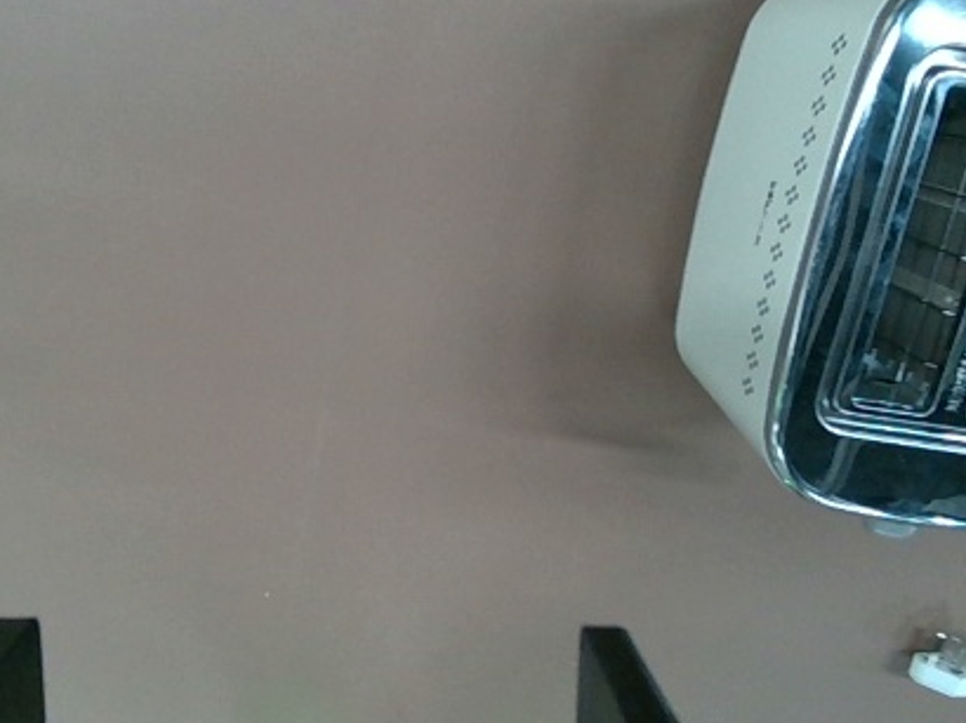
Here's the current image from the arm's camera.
> Is the toaster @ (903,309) further left than the gripper is?
Nope
> Which direction along the image's vertical axis must the gripper shift to point at the toaster?
Up
